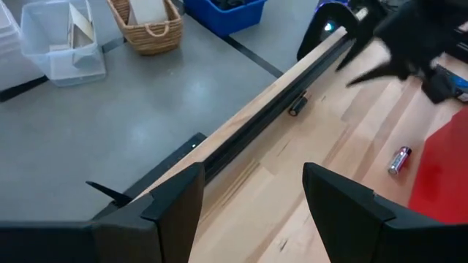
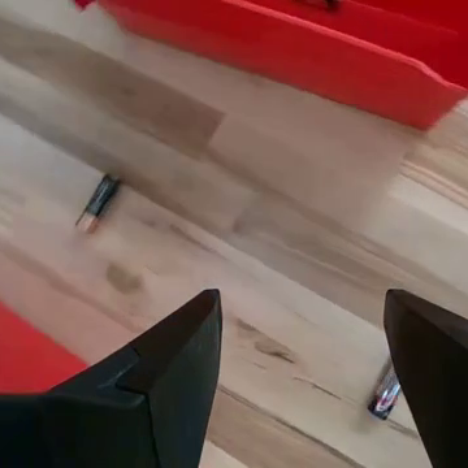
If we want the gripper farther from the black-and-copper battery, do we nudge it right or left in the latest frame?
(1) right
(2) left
1
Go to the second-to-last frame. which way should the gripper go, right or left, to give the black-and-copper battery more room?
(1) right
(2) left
2
